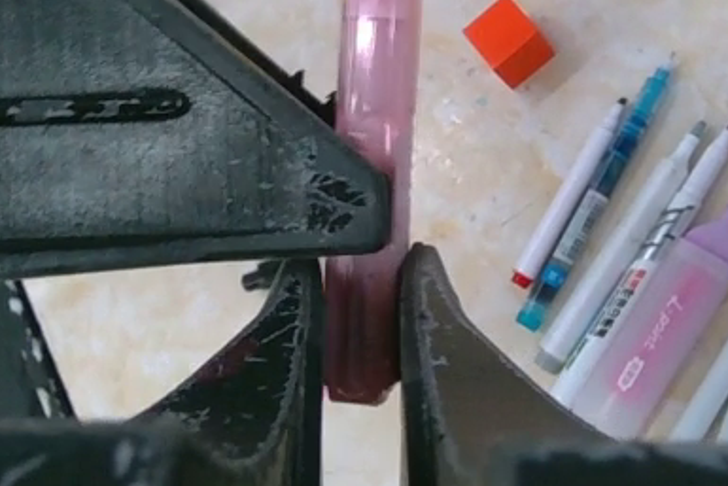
how far is the red cube at (507, 42) from the pink highlighter at (381, 50) in real life
[A] 217 millimeters
[B] 565 millimeters
[C] 350 millimeters
[A]
Looking at the red cube, how wide is it?
[A] 21 millimeters
[B] 35 millimeters
[C] 7 millimeters
[D] 12 millimeters
[B]
